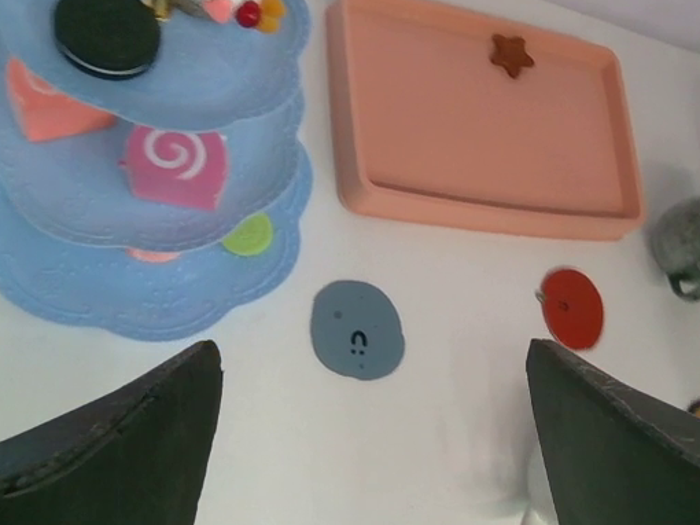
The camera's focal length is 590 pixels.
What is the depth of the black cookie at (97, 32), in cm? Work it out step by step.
True size ≈ 4.4 cm
Edge pixels: (54, 32), (159, 32)
Size in the image = 159 - 54 = 105 px
Depth = focal length × true size / size in the image = 590 × 4.4 / 105 = 24.7 cm
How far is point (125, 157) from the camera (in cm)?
33.6
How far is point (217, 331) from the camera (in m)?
0.460
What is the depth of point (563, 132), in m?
0.644
